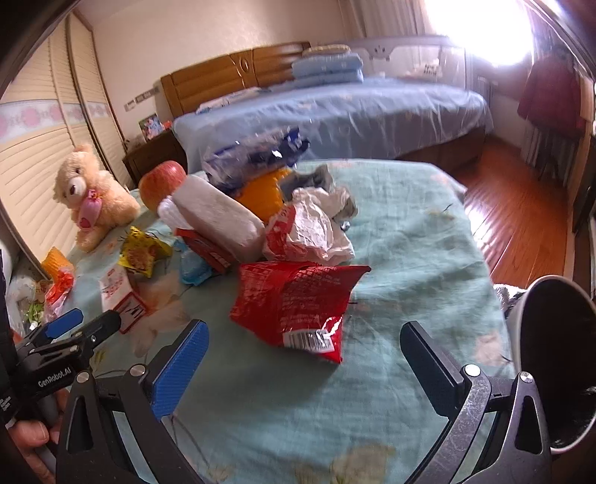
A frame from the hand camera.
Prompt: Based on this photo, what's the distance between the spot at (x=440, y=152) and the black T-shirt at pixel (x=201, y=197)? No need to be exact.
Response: Not visible.

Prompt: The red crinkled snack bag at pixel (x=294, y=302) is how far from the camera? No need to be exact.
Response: 5 inches.

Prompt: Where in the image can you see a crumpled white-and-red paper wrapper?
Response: (x=313, y=231)

